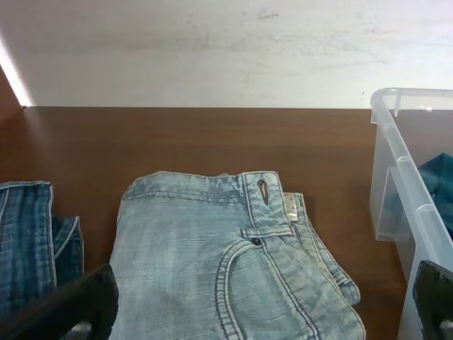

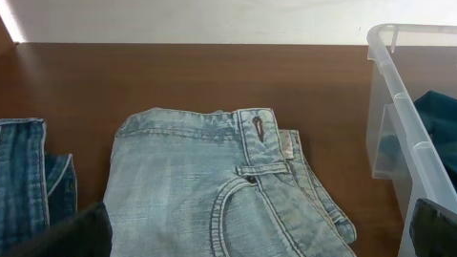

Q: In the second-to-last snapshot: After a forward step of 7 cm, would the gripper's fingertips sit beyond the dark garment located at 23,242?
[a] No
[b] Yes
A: [a] No
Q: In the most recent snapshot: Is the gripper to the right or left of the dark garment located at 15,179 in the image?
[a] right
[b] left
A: [a] right
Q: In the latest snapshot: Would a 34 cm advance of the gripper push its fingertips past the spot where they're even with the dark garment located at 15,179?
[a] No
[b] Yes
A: [b] Yes
